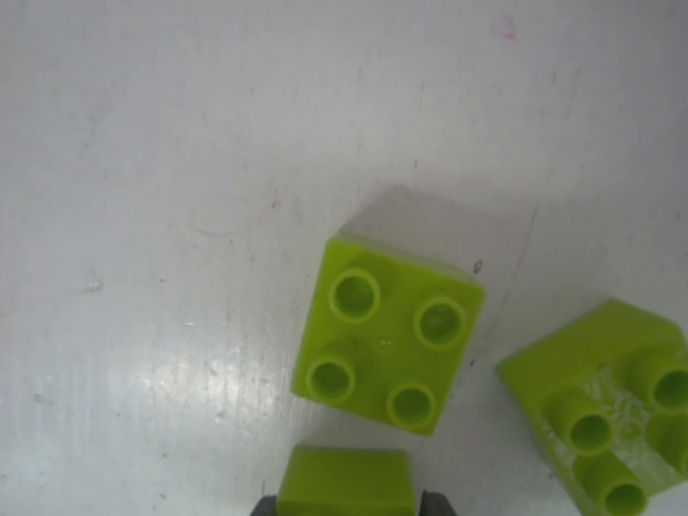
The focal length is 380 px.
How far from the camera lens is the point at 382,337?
7.5cm

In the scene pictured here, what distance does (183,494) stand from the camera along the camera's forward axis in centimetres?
9.9

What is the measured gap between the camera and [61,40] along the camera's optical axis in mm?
82

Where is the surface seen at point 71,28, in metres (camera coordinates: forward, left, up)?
(0.082, 0.058, 0.045)

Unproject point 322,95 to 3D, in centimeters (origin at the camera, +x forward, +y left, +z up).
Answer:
(8.3, 0.5, 3.2)

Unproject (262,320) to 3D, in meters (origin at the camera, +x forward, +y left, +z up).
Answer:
(0.091, 0.020, -0.015)

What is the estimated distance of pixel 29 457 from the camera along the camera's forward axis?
0.319 ft

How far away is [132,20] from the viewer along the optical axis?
81mm

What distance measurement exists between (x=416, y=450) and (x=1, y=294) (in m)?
0.113

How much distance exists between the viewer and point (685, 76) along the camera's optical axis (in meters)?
0.083

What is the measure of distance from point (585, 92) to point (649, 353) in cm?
5.1

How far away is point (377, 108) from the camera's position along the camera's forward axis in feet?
0.275

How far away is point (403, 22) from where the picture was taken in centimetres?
8.1

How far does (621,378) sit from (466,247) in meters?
0.038

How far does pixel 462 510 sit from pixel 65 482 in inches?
4.40

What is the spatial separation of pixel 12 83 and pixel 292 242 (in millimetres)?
70

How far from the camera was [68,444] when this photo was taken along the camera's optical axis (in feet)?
0.317
